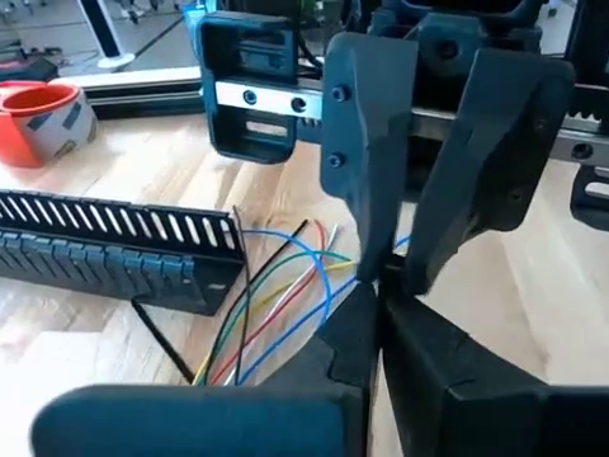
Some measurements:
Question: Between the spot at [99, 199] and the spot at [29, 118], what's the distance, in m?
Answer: 0.230 metres

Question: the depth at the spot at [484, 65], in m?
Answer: 0.111 metres

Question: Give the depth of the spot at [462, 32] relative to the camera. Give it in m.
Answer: 0.119 metres

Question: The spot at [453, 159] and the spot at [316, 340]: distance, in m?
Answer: 0.065 metres

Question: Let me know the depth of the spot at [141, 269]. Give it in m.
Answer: 0.265 metres

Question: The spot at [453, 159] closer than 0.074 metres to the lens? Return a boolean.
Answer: False

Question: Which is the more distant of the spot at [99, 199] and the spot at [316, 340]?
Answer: The spot at [99, 199]

